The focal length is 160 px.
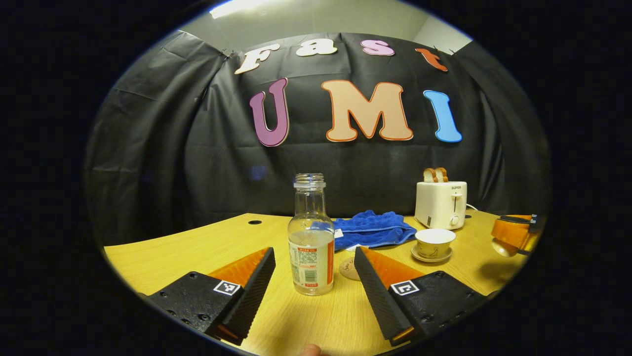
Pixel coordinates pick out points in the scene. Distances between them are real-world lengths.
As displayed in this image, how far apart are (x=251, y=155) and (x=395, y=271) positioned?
71.3 centimetres

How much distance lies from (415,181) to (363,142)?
0.894ft

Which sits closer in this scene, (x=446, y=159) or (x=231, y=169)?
(x=446, y=159)

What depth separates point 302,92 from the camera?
1.872ft

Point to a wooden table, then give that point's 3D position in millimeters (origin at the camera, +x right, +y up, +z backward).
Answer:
(197, 246), at (-313, -199, -301)

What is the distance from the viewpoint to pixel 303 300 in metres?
0.167

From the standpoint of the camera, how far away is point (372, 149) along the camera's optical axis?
55.2 centimetres

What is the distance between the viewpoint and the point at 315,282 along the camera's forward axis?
0.169 meters

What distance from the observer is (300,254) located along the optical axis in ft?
0.538

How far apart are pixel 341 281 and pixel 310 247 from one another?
13.1 centimetres

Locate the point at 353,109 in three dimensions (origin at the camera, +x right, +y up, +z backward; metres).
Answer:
(0.148, 0.312, -0.538)

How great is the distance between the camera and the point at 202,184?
0.652 meters

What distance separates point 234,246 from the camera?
13.72 inches

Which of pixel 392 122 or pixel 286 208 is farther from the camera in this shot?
pixel 286 208

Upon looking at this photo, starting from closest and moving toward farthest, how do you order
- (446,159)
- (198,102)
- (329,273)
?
1. (329,273)
2. (446,159)
3. (198,102)

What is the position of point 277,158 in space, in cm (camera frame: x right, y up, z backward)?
(-15.8, 10.9, -64.6)

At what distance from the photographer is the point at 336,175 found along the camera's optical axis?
1.964 feet

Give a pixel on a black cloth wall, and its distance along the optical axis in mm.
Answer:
[207, 163], 655 mm

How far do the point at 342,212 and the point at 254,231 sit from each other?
34.7 cm
